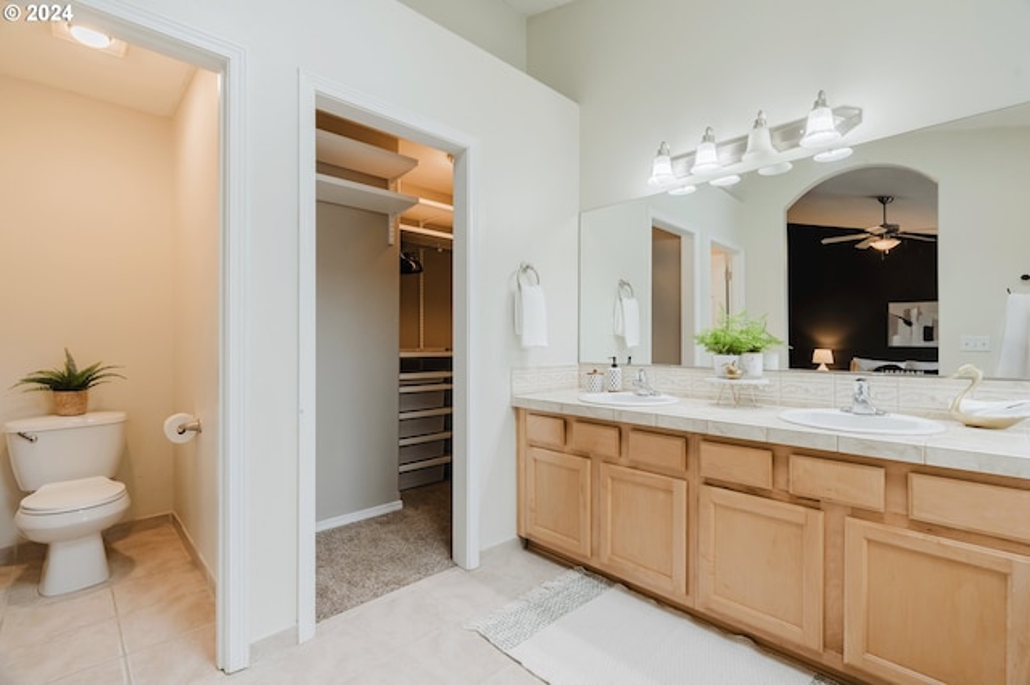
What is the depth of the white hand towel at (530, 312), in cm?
255.7
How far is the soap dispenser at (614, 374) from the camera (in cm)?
269.5
